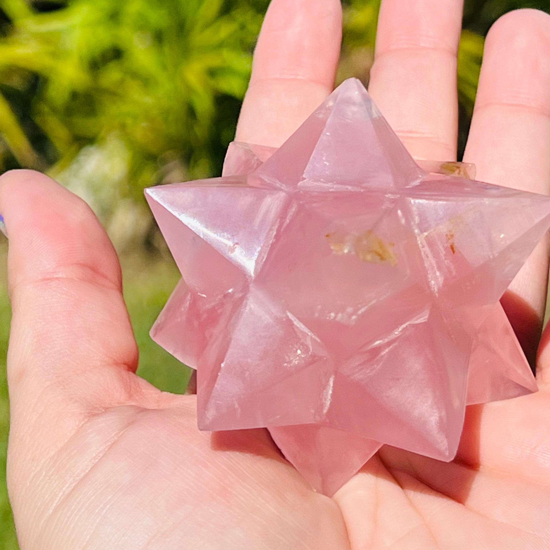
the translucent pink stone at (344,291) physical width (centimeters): 7
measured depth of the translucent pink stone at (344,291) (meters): 0.18
